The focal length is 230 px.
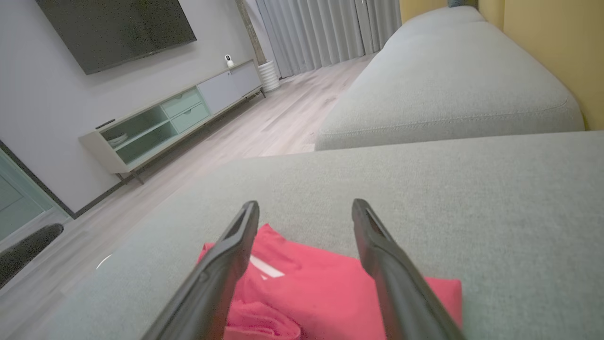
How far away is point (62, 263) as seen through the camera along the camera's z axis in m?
1.370

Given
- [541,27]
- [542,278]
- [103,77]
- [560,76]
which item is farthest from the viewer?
[103,77]

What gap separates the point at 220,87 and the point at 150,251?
256.3cm

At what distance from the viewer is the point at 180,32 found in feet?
7.912

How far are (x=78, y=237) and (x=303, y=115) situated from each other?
1897mm

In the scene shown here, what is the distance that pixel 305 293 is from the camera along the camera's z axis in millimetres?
168

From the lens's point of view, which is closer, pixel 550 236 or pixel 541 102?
pixel 550 236

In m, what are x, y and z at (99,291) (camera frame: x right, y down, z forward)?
(-0.317, 0.160, 0.350)

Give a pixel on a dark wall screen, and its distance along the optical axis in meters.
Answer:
(118, 28), 1.940 meters

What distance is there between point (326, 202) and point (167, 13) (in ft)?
9.913

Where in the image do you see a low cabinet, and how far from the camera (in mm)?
[179, 117], 2160 mm

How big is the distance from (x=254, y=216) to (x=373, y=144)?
51.6 cm

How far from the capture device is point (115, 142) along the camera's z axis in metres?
1.952

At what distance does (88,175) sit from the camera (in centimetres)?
188.1

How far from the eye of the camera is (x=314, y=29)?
11.335 feet

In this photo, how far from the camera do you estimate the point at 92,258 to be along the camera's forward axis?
1.295m

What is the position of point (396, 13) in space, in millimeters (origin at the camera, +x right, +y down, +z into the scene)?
(1213, -2272, 2949)

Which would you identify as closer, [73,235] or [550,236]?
[550,236]

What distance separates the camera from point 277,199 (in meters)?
0.358
